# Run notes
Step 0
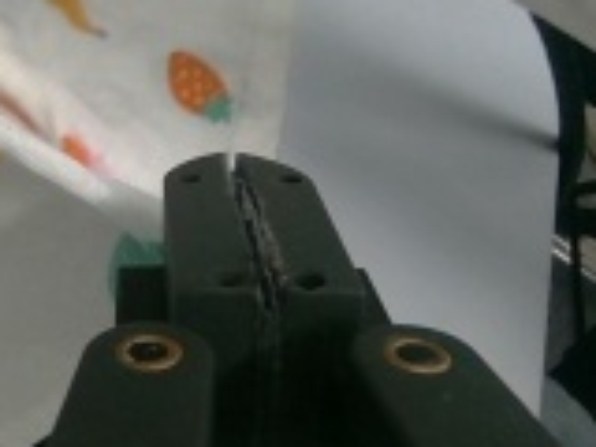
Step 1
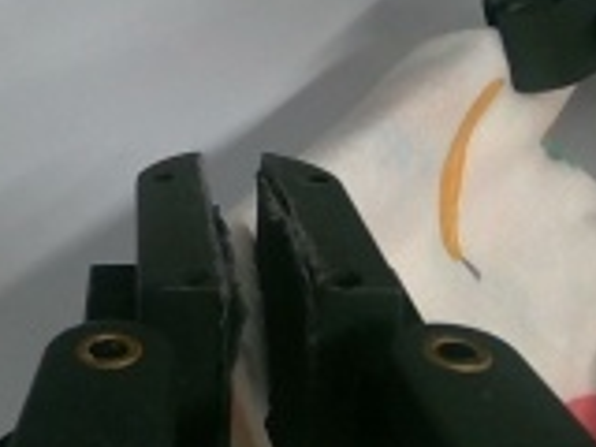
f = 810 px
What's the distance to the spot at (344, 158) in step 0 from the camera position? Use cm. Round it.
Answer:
29 centimetres
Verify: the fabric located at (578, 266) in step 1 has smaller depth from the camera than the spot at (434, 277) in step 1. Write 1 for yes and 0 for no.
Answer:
0
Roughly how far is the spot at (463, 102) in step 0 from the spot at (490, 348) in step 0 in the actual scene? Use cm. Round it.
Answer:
11 centimetres
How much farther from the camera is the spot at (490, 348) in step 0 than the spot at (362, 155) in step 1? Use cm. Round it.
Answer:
13 centimetres
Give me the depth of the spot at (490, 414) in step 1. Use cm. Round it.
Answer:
7 centimetres
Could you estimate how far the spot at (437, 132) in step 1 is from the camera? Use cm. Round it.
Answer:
18 centimetres
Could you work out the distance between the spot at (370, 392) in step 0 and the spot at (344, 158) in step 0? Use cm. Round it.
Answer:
22 centimetres
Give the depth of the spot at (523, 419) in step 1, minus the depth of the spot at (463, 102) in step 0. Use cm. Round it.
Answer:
-29 centimetres
